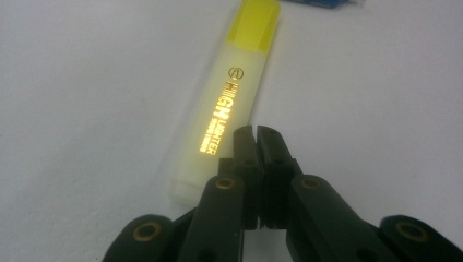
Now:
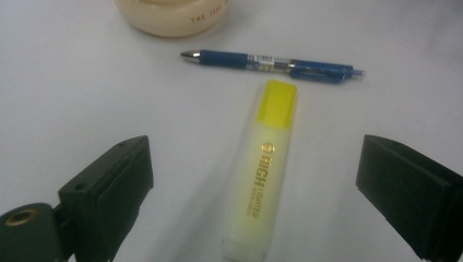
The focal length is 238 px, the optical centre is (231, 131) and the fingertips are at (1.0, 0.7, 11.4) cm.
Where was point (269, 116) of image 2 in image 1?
[240, 35]
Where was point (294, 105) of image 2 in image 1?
[274, 26]
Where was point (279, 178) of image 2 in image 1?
[246, 110]
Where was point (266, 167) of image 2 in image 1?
[232, 95]
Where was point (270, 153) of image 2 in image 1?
[237, 79]
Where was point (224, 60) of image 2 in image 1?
out of view
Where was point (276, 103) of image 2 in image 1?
[252, 21]
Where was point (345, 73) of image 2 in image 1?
out of view
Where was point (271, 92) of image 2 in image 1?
[246, 8]
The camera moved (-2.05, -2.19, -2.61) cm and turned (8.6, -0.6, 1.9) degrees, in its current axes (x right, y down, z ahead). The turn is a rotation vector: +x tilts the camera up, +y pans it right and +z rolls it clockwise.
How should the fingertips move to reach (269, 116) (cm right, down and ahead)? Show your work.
Match in image 1: (240, 35)
Lens distortion: small
Corrected for the turn = (240, 35) rotated by (-8.6, 0.6, -1.9) degrees = (240, 74)
Disparity in y = 74 - 116 = -42 px
Pixels from centre = 74 - 131 = -57 px
Depth = (focal length × move down - pixels from centre × move ahead) / disparity = (238 × (-2.19) - (-57) × (-2.61)) / (-42) = (-521.22 - 148.77) / (-42) = -669.99 / (-42) = 16.0 cm
Right of the camera = (x - centre x) × depth / focal length = (269 - 231) × 16.0 / 238 = 2.6 cm
Down from the camera = (y - centre y) × depth / focal length = (116 - 131) × 16.0 / 238 = -1.0 cm
Offset = (right, down, depth) - fingertips = (2.6, -1.0, 16.0) - (1.0, 0.7, 11.4) = (1.6, -1.7, 4.6) cm
Would the fingertips close on that exact spot? no
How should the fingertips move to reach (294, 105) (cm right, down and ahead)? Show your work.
Match in image 1: (274, 26)
Lens distortion: small
Corrected for the turn = (274, 26) rotated by (-8.6, 0.6, -1.9) degrees = (272, 65)
Disparity in y = 65 - 105 = -40 px
Pixels from centre = 65 - 131 = -66 px
Depth = (focal length × move down - pixels from centre × move ahead) / disparity = (238 × (-2.19) - (-66) × (-2.61)) / (-40) = (-521.22 - 172.26) / (-40) = -693.48 / (-40) = 17.3 cm
Right of the camera = (x - centre x) × depth / focal length = (294 - 231) × 17.3 / 238 = 4.6 cm
Down from the camera = (y - centre y) × depth / focal length = (105 - 131) × 17.3 / 238 = -1.9 cm
Offset = (right, down, depth) - fingertips = (4.6, -1.9, 17.3) - (1.0, 0.7, 11.4) = (3.6, -2.6, 5.9) cm
Would the fingertips close on that exact spot? no
